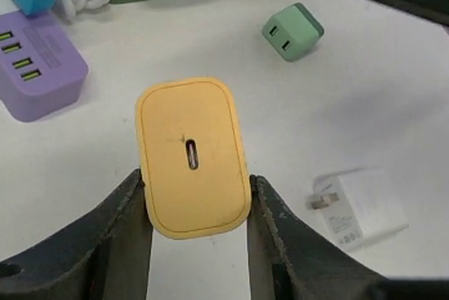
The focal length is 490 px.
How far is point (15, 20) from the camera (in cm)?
30.8
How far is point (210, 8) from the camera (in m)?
0.444
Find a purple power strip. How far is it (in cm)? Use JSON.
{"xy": [26, 55], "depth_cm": 30.0}
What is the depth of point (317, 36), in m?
0.453
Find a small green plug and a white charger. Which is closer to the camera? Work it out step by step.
Small green plug: pixel (292, 30), depth ≈ 44.1 cm
White charger: pixel (358, 204), depth ≈ 36.4 cm
Comparison: 36.4 < 44.1
Closer: white charger
